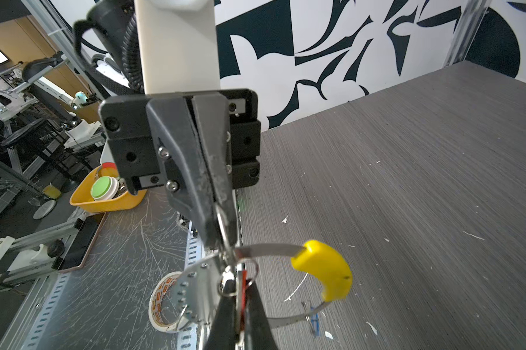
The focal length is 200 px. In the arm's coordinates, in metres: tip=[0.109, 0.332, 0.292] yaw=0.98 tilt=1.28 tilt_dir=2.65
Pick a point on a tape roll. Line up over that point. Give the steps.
Tape roll: pixel (155, 314)
Going straight down, the gripper lands at: (236, 289)
Gap right in the picture ≈ -0.243 m
Gap up in the picture ≈ 0.064 m (measured parallel to the ground, though from here the point appears below the landing spot)
Picture right, in the arm's axes = (cos(yaw), sin(yaw)) = (cos(0.98), sin(0.98)) = (0.557, 0.830)
Picture up, in the arm's axes = (-sin(yaw), cos(yaw)) = (-0.830, 0.557)
Move = gap right × picture right + gap up × picture up = -0.243 × (0.557, 0.830) + 0.064 × (-0.830, 0.557) = (-0.188, -0.166) m
New position = tip + move = (0.109, 0.332) + (-0.188, -0.166) = (-0.079, 0.166) m
Distance to move = √((-0.188)² + (-0.166)²) = 0.251 m
Lined up already (within 0.02 m)? 0.251 ≥ 0.02, so no
